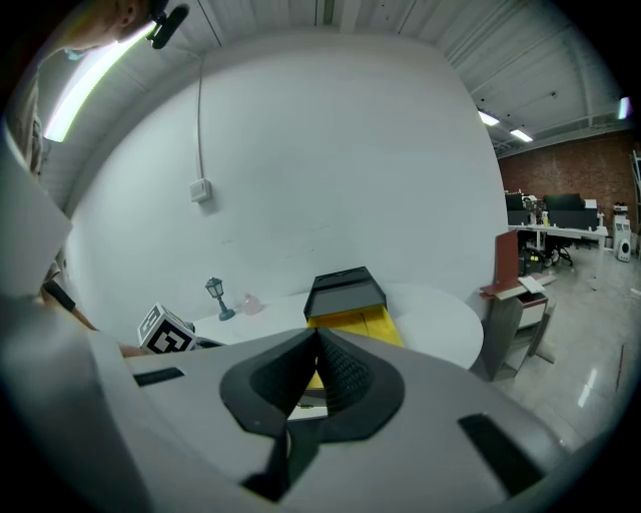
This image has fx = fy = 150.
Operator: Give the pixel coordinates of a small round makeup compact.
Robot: can't see any small round makeup compact
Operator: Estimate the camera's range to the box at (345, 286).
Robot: 49.8 centimeters
